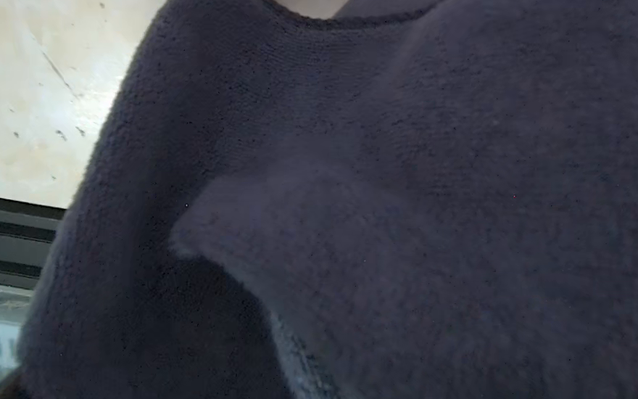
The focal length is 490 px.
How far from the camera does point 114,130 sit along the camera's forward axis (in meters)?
0.108

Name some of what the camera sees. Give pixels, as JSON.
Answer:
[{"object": "grey-blue cloth", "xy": [425, 199]}]

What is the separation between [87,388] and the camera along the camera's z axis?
93 millimetres

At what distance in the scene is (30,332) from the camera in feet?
0.302

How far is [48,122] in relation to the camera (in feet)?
1.027

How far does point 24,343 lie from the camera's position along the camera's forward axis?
3.61 inches

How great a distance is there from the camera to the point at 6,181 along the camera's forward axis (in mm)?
334

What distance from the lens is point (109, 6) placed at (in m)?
0.277

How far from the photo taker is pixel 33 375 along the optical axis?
0.090 metres
